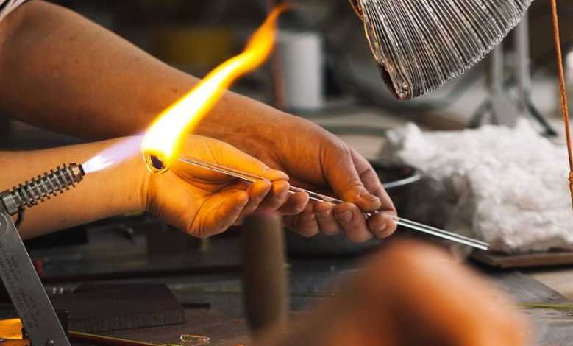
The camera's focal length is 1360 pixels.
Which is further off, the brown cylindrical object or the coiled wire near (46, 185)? The coiled wire.
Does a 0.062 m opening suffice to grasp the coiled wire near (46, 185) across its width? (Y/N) Y.
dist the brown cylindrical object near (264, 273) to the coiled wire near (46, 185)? About 0.4 m.
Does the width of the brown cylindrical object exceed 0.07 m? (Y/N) N.
